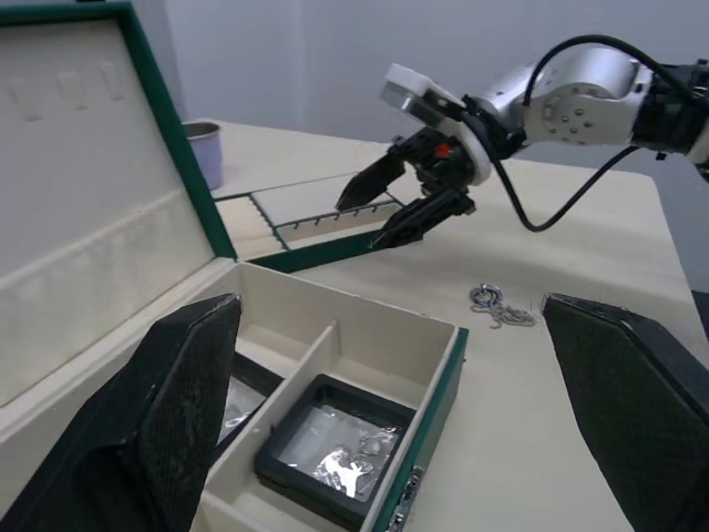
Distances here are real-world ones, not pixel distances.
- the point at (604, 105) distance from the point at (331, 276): 253 mm
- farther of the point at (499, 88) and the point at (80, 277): the point at (499, 88)
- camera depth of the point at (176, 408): 66 mm
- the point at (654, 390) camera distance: 65 mm
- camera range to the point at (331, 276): 407 mm
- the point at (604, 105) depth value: 296 mm
